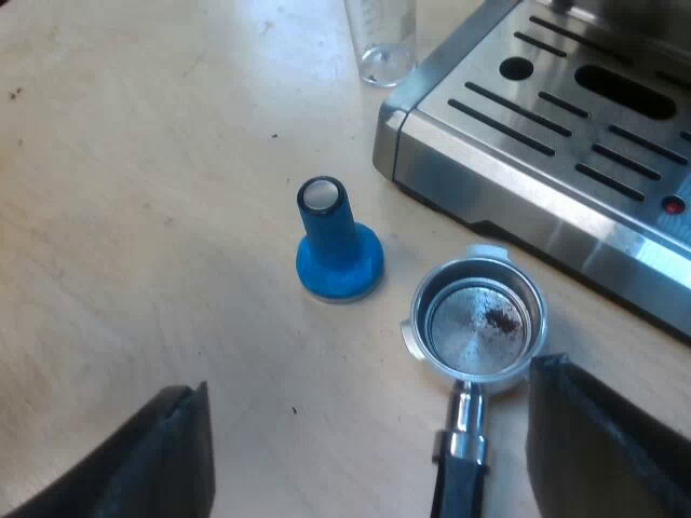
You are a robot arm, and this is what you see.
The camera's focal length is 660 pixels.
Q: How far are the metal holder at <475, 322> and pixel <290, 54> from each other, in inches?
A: Close to 11 in.
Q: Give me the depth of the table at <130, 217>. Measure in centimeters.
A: 42 cm or so.
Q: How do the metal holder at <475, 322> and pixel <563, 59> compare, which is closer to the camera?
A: Going with the metal holder at <475, 322>.
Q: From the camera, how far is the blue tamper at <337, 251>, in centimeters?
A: About 35 cm from the camera.
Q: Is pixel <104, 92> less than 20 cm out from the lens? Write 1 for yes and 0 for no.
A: 0
